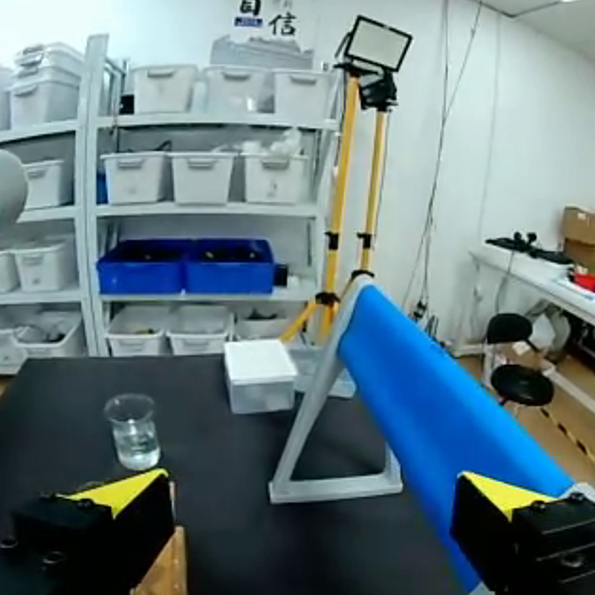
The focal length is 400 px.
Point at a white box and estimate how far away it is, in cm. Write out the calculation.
Pixel: (259, 367)
Endpoints: (227, 376), (295, 376)
Size in pixels = 295 - 227 = 68 px
Real size: about 10.3 cm
Depth = focal length * real size / size in pixels = 400 * 10.3 / 68 = 60.6 cm
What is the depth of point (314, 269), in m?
2.280
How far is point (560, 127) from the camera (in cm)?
243.5
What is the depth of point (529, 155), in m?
2.490
